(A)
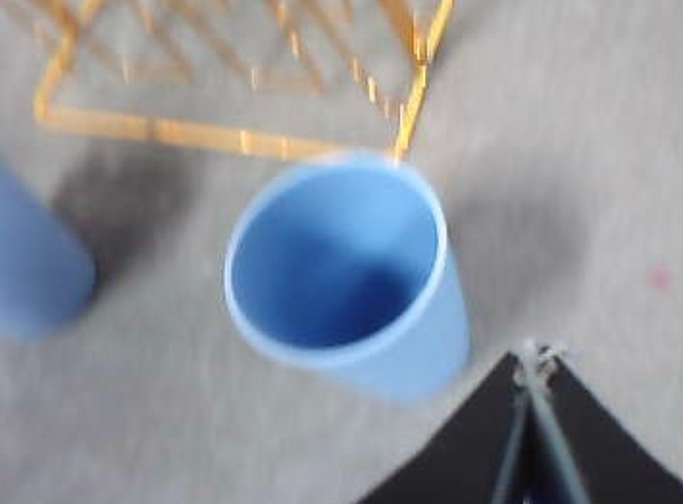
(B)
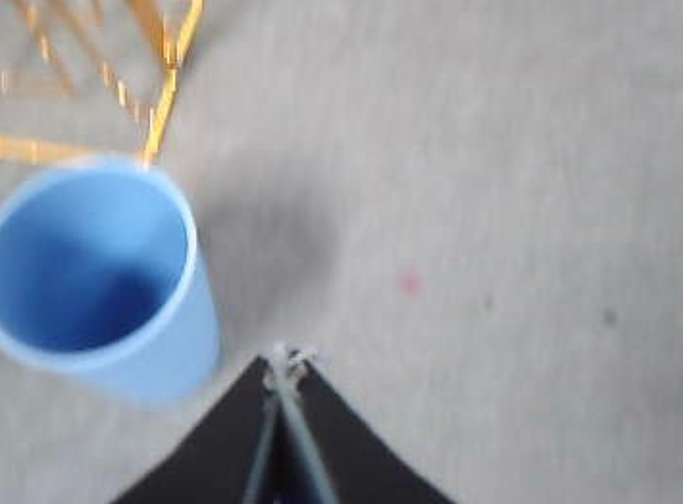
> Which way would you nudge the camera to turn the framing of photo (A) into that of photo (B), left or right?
right
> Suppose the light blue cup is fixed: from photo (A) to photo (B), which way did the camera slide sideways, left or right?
right
